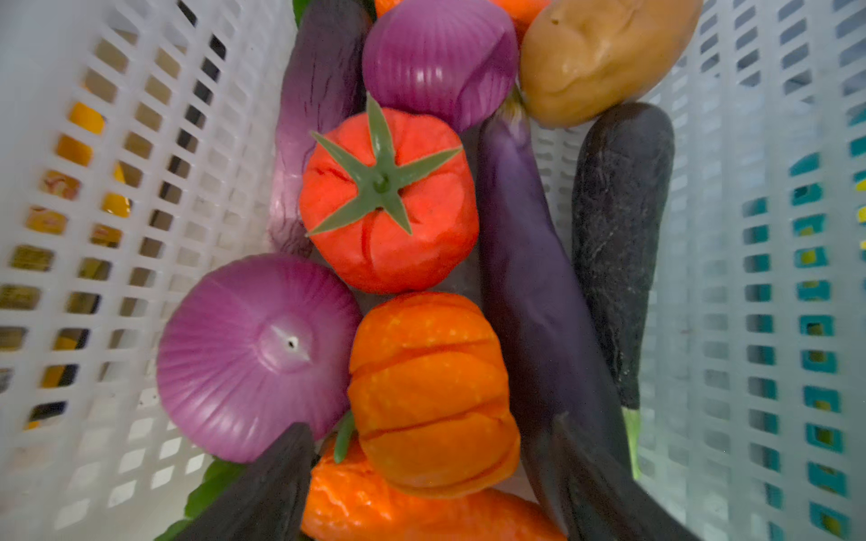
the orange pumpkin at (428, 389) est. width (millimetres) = 52
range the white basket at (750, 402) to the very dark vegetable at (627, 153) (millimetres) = 102
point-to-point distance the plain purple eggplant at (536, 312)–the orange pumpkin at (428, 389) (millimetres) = 54
